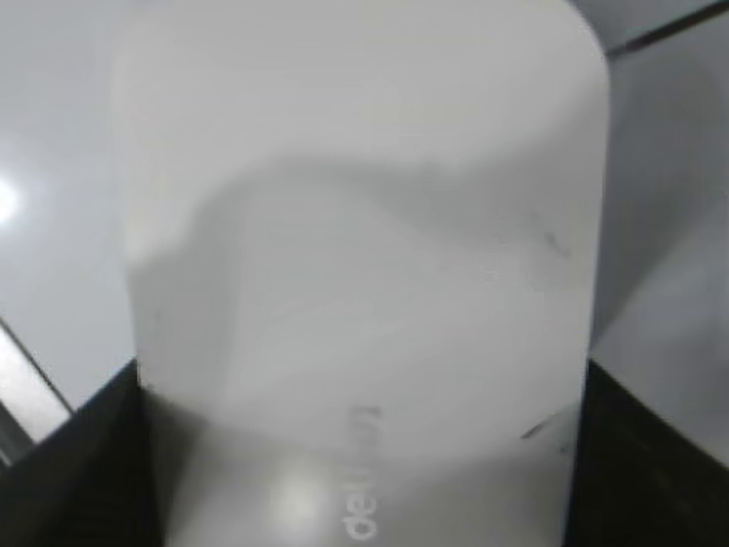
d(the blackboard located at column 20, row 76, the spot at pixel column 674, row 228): 116 mm
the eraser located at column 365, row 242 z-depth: 90 mm
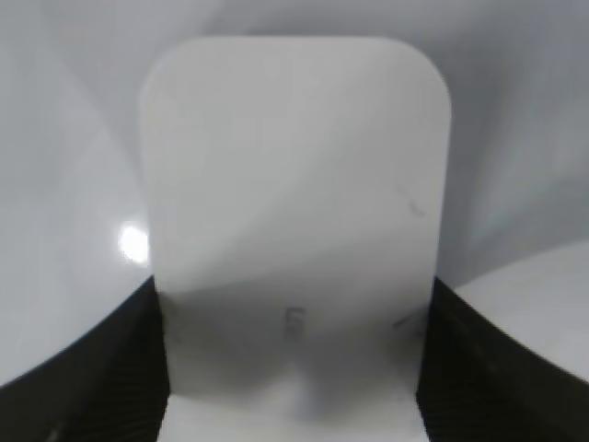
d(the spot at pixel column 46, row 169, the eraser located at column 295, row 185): 84 mm
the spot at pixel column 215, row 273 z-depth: 97 mm
